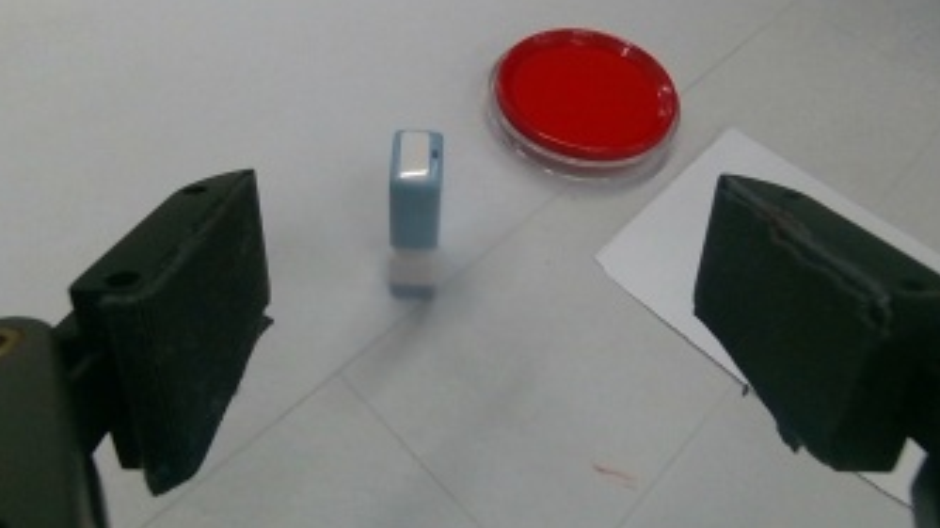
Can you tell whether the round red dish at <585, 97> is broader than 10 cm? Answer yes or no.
no

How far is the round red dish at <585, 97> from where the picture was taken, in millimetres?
254 mm

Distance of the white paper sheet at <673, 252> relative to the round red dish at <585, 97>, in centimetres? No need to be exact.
7 cm

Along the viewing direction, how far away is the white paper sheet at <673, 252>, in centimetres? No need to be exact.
23 cm

